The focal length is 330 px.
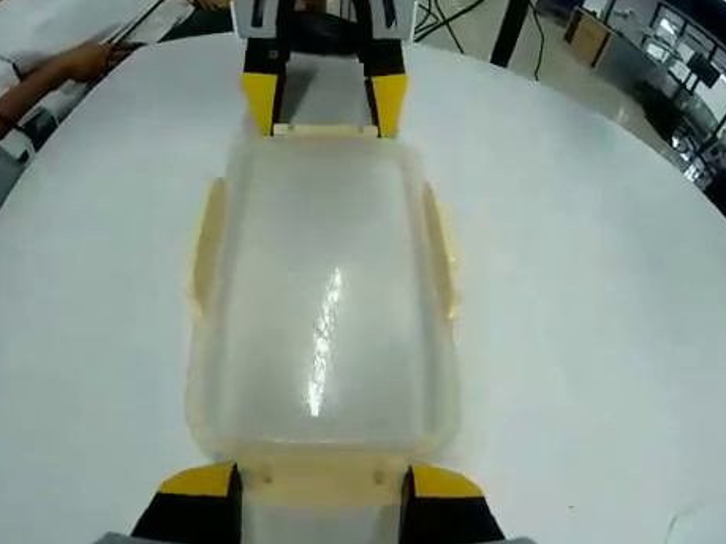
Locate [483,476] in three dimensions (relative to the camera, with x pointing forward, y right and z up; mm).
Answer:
(118, 55, -85)

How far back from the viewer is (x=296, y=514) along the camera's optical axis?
0.098 meters

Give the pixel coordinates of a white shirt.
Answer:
(60, 34)

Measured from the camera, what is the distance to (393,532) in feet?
0.335

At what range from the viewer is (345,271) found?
153 mm

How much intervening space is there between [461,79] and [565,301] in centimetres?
22.6

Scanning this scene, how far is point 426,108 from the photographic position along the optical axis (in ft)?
0.766

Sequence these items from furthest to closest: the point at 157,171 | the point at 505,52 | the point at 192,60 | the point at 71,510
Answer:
the point at 505,52, the point at 192,60, the point at 157,171, the point at 71,510

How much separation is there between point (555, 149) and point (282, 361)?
0.902 ft

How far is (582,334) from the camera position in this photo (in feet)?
0.521

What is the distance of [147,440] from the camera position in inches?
4.06

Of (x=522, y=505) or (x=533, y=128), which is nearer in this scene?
(x=522, y=505)

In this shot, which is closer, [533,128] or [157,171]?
[157,171]

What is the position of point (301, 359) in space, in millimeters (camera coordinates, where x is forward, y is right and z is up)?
(130, -25, -36)

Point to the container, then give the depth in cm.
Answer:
(321, 301), 14.4 cm

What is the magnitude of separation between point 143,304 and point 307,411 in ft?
0.301

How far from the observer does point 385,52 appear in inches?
6.28

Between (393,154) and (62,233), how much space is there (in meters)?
0.213

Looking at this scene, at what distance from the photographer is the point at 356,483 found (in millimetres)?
101
